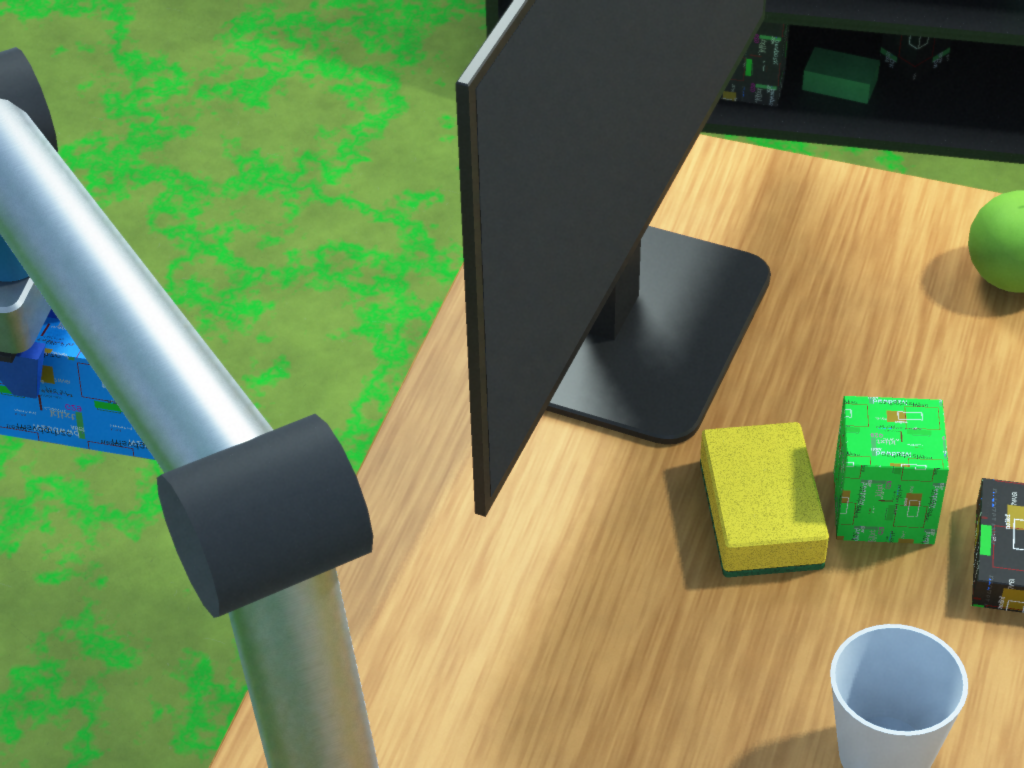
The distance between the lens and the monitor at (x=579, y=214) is 5ft.
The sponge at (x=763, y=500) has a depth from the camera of 5ft.
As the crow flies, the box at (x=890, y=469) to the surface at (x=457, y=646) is 1ft.
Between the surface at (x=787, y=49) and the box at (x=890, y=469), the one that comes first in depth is the box at (x=890, y=469).
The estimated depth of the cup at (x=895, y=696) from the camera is 5ft.
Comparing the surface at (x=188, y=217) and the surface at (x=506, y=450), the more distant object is the surface at (x=188, y=217).
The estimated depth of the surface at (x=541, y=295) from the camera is 5ft.
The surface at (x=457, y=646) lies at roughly 5ft from the camera.
